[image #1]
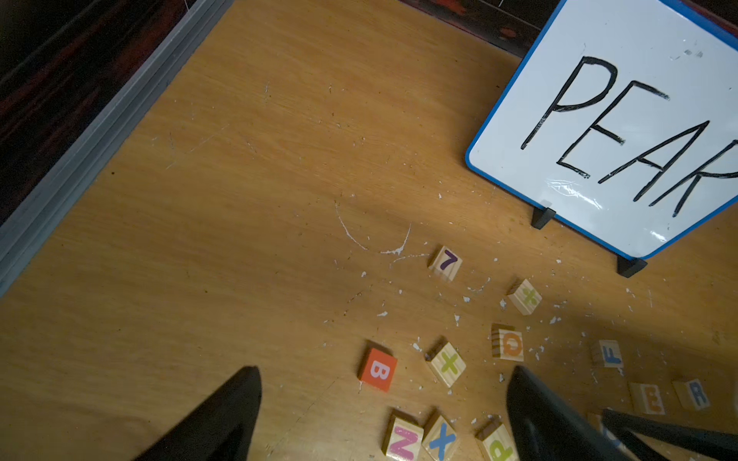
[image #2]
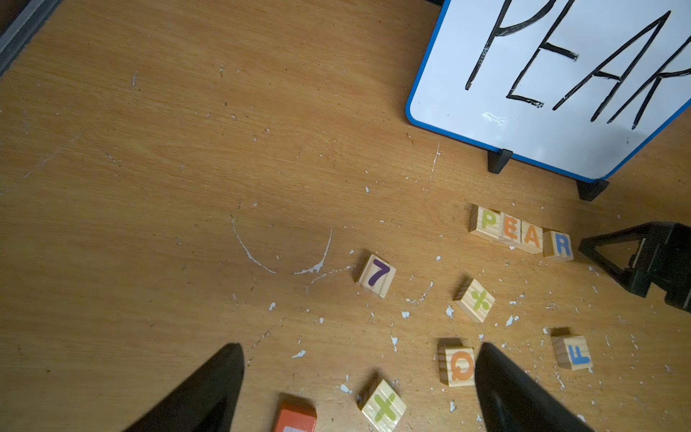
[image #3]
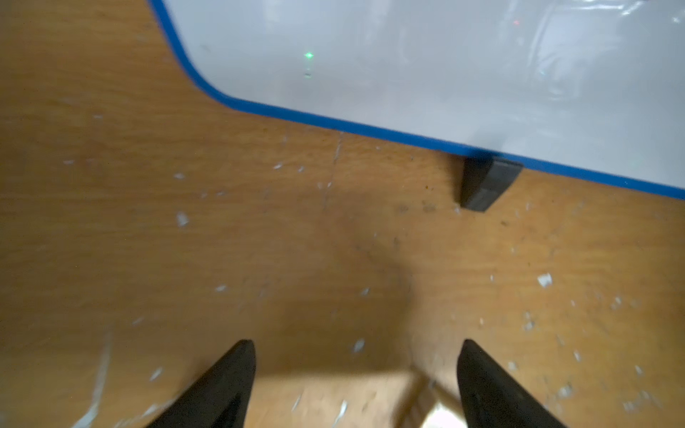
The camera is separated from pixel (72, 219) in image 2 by 0.20 m.
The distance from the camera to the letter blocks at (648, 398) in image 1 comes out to 0.32 m.
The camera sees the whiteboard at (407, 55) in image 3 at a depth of 0.08 m.
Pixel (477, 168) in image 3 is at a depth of 0.11 m.
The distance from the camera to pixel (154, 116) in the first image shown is 0.30 m.
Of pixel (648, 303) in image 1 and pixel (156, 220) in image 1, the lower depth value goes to pixel (156, 220) in image 1.
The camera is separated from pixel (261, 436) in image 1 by 0.22 m.
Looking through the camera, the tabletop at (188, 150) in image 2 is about 0.24 m away.
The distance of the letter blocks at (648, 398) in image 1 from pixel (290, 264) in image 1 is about 0.46 m.
